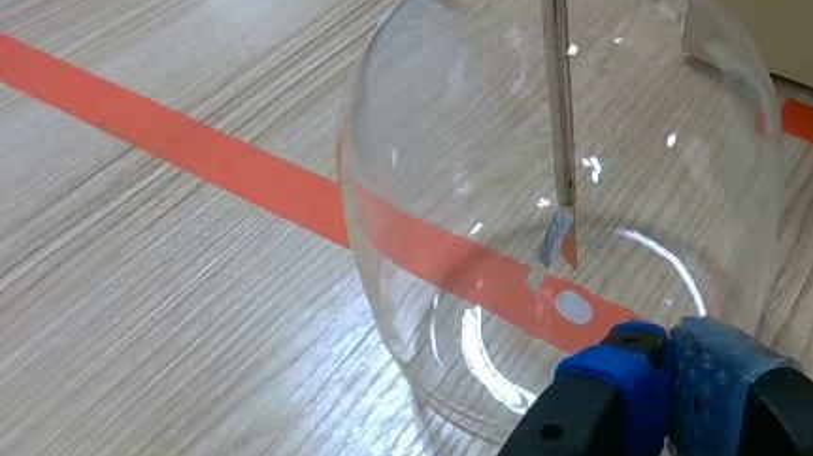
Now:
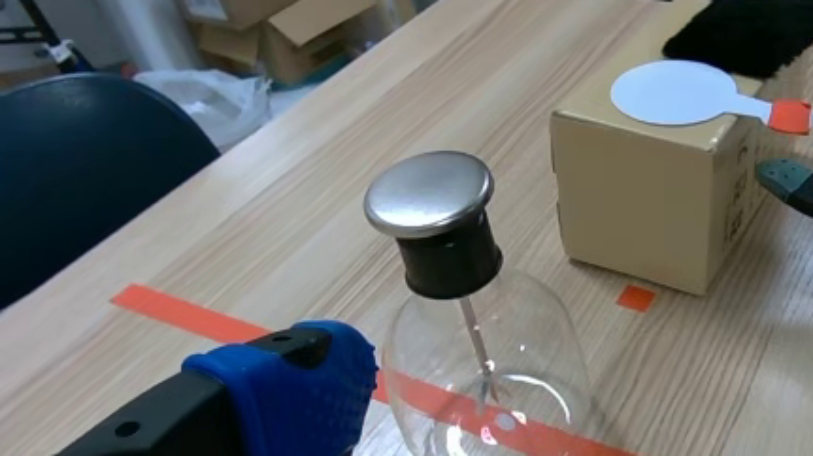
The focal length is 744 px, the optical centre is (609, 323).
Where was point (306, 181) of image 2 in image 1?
out of view
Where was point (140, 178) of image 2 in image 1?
out of view
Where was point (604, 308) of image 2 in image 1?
[751, 130]
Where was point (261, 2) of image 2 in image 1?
out of view
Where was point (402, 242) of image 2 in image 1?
out of view
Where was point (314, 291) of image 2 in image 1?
[248, 52]
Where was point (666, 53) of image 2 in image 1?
out of view
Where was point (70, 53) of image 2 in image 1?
out of view
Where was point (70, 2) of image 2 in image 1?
out of view
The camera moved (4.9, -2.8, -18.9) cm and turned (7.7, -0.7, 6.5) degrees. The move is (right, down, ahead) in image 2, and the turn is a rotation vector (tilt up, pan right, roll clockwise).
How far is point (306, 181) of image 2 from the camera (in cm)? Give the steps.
Same point in image 1: out of view, so can't triangulate
Depth ≈ 57.3 cm
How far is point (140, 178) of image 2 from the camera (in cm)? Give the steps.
Same point in image 1: out of view, so can't triangulate
Depth ≈ 59.4 cm
